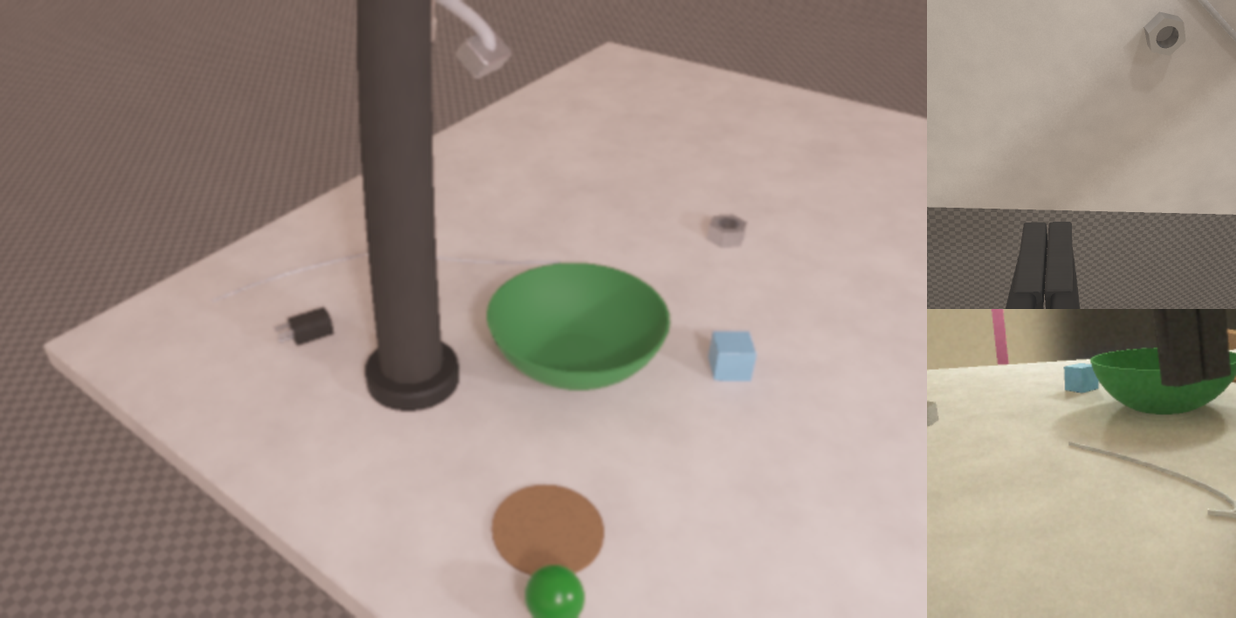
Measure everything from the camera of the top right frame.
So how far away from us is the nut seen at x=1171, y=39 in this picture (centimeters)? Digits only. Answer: 21.3
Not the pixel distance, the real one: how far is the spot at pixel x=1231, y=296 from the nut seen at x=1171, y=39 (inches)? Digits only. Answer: 76.2
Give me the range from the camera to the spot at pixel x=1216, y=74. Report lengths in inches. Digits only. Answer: 9.3
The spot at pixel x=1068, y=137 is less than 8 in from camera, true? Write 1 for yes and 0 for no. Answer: 0
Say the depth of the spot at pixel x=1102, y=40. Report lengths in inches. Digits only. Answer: 8.4
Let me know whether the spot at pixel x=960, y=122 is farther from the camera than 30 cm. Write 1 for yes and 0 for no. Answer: 0
